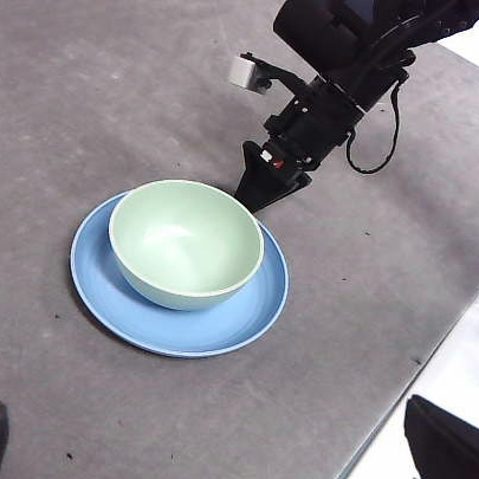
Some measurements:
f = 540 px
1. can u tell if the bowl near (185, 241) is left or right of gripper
left
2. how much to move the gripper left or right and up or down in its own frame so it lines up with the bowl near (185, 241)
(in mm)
25 millimeters left and 76 millimeters down
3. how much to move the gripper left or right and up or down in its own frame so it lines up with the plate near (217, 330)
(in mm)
6 millimeters right and 134 millimeters down
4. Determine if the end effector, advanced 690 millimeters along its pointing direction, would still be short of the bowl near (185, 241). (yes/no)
no
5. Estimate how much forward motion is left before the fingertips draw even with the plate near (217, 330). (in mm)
326 millimeters
